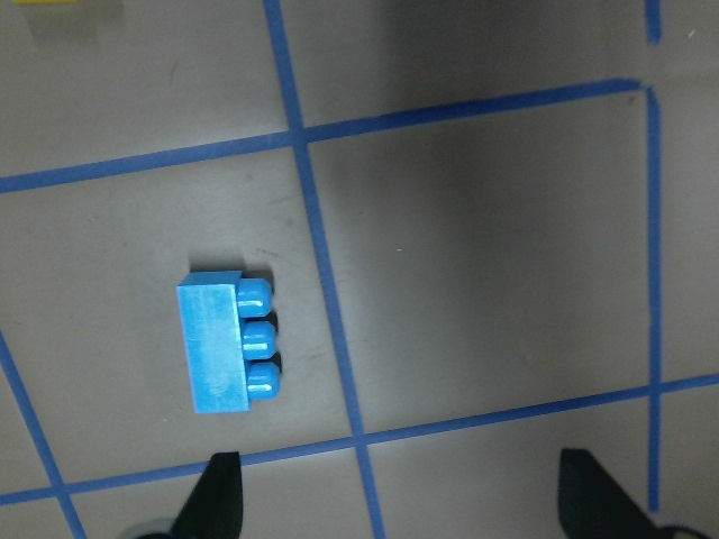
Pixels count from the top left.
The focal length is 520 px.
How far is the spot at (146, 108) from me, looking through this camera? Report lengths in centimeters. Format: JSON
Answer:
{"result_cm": 33.0}
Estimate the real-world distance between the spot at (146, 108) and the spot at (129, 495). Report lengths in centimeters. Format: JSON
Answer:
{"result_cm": 29.9}
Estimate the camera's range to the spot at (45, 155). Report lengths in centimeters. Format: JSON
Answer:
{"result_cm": 33.4}
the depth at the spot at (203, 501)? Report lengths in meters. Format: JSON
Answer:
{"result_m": 0.118}
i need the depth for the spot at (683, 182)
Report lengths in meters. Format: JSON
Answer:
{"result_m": 0.367}
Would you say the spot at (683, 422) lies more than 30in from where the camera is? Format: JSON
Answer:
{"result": false}
